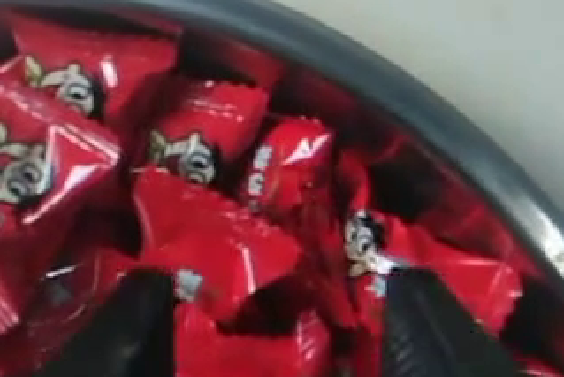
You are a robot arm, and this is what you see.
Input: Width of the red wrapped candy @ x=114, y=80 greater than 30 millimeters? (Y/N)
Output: N
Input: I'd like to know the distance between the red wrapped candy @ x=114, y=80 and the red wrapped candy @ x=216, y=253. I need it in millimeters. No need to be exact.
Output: Approximately 38 millimeters
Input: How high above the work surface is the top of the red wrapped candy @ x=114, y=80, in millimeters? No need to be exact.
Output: Approximately 27 millimeters
